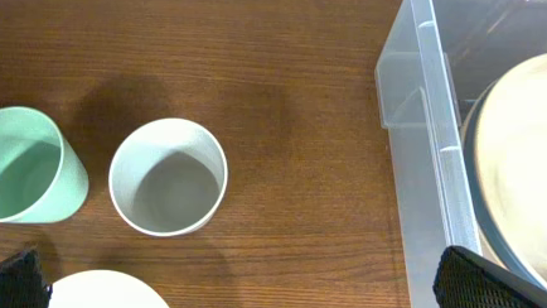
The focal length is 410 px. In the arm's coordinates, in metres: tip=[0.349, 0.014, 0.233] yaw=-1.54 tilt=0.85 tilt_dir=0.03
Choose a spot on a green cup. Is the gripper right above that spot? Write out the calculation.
Green cup: pixel (15, 176)
Where the gripper would land: (241, 288)
Offset right in the picture ≈ -0.184 m
Offset up in the picture ≈ 0.081 m
Picture right, in the arm's axes = (cos(yaw), sin(yaw)) = (cos(-1.54), sin(-1.54)) = (0.031, -1.000)
Picture up, in the arm's axes = (-sin(yaw), cos(yaw)) = (1.000, 0.031)
Move = offset right × picture right + offset up × picture up = -0.184 × (0.031, -1.000) + 0.081 × (1.000, 0.031) = (0.075, 0.187) m
New position = tip + move = (0.349, 0.014) + (0.075, 0.187) = (0.424, 0.201) m
Length of the move = √(0.075² + 0.187²) = 0.201 m
Lined up (within 0.02 m)? 0.201 ≥ 0.02, so no
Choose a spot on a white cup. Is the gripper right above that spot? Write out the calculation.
White cup: pixel (170, 164)
Where the gripper would land: (241, 288)
Offset right in the picture ≈ -0.061 m
Offset up in the picture ≈ 0.096 m
Picture right, in the arm's axes = (cos(yaw), sin(yaw)) = (cos(-1.54), sin(-1.54)) = (0.031, -1.000)
Picture up, in the arm's axes = (-sin(yaw), cos(yaw)) = (1.000, 0.031)
Move = offset right × picture right + offset up × picture up = -0.061 × (0.031, -1.000) + 0.096 × (1.000, 0.031) = (0.094, 0.064) m
New position = tip + move = (0.349, 0.014) + (0.094, 0.064) = (0.443, 0.078) m
Length of the move = √(0.094² + 0.064²) = 0.114 m
Lined up (within 0.02 m)? 0.114 ≥ 0.02, so no
